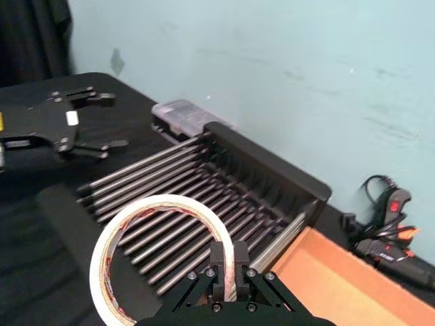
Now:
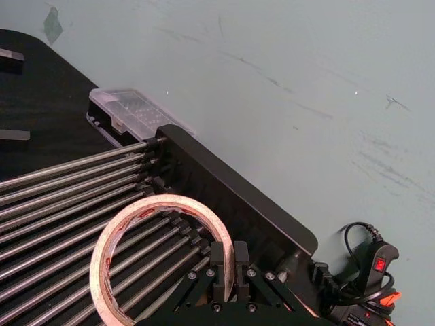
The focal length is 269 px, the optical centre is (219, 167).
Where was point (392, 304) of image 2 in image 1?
[411, 237]
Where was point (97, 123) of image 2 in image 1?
[160, 130]
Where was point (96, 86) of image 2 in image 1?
[156, 102]
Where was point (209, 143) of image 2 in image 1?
[247, 131]
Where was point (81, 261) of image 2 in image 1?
[165, 221]
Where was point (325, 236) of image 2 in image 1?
[351, 192]
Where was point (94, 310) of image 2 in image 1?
[178, 248]
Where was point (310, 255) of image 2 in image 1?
[325, 200]
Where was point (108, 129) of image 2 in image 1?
[169, 133]
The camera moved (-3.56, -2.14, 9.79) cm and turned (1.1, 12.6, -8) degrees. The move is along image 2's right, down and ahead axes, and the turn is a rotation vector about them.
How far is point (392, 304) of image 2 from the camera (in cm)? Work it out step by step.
Match in image 1: (411, 237)
Lens distortion: small
With the camera's turn undone = (411, 237) rotated by (-1.1, -12.6, 8) degrees = (324, 254)
Shift in x = 324 − 392 = -68 px
Pixels from centre = 324 − 219 = 105 px
Depth = (focal length × move right − pixels from centre × move ahead) / shift = (269 × (-3.56) − 105 × 9.79) / (-68) = (-957.64 − 1027.95) / (-68) = -1985.59 / (-68) = 29.2 cm
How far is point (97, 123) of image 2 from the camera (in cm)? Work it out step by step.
Match in image 1: (160, 130)
Lens distortion: small
With the camera's turn undone = (160, 130) rotated by (-1.1, -12.6, 8) degrees = (100, 120)
Shift in x = 100 − 97 = 3 px, too small to triangulate
Depth by eye ≈ 41.4 cm
